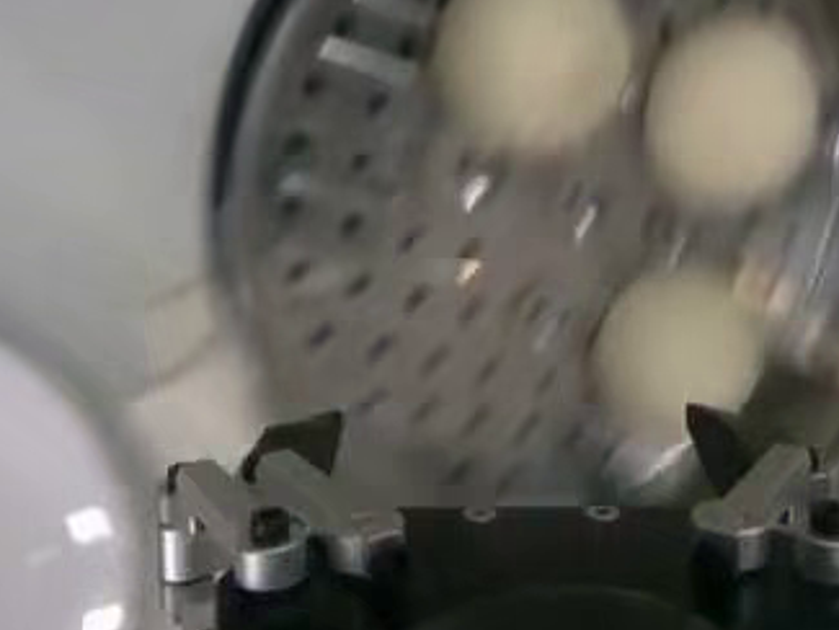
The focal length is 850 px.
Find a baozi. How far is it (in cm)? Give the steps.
Position in the image: (533, 45)
Opposite edges: (441, 86), (625, 25)
Size in the image = sqrt((625 - 441)**2 + (86 - 25)**2) = 194 px
True size ~ 7.3 cm
Depth = focal length * true size / size in the image = 850 * 7.3 / 194 = 32.0 cm
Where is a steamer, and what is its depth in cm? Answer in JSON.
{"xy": [295, 130], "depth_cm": 30.9}
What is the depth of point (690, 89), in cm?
35.4
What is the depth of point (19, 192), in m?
0.413
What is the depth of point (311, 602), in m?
0.143
